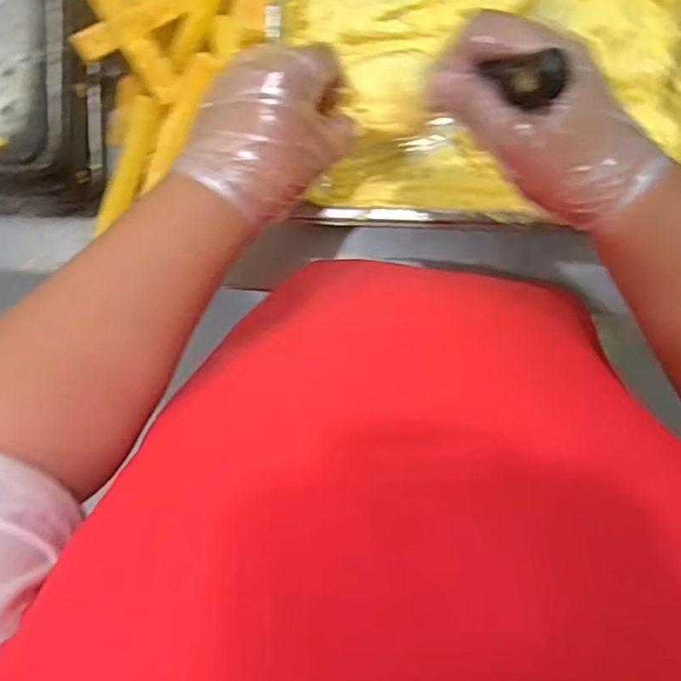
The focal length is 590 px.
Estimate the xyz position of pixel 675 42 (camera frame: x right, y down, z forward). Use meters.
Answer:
(0.249, -0.223, 0.428)

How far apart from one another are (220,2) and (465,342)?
1.024 feet

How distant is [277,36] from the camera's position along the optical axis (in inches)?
16.07

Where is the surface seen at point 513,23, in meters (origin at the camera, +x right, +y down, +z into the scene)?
(0.087, -0.162, 0.290)

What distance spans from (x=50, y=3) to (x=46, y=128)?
91 mm

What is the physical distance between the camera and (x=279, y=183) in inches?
13.12

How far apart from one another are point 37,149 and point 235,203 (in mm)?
194

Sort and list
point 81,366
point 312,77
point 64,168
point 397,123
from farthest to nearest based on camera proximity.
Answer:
point 64,168 > point 397,123 > point 312,77 > point 81,366

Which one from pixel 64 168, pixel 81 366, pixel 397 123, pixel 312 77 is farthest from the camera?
pixel 64 168

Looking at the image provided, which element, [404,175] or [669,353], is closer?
[669,353]

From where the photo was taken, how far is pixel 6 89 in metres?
0.41

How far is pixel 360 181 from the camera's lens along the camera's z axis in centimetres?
47.0

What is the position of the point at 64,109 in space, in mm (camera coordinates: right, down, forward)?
(-203, -170, 417)

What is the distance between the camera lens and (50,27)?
15.89 inches

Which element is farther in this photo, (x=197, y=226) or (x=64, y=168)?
(x=64, y=168)

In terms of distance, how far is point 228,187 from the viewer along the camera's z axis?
12.52 inches

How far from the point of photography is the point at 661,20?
441 millimetres

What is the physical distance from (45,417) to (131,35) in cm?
29.0

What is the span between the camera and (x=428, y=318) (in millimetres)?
324

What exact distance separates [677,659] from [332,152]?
11.82 inches

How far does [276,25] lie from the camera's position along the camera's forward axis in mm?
405

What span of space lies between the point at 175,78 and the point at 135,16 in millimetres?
50

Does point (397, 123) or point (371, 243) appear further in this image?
point (371, 243)
